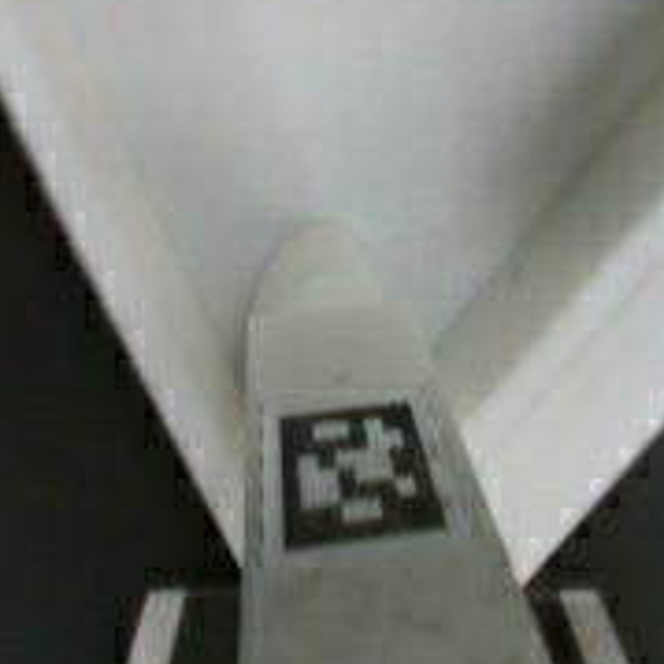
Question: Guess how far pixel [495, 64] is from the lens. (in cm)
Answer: roughly 13.9 centimeters

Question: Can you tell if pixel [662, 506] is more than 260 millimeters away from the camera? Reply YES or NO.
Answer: NO

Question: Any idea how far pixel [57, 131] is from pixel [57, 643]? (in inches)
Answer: roughly 3.4 inches

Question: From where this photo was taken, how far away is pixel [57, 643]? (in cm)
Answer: roughly 15.5 centimeters

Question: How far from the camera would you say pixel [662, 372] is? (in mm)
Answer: roughly 128 millimeters

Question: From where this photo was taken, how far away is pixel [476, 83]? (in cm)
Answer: roughly 13.9 centimeters

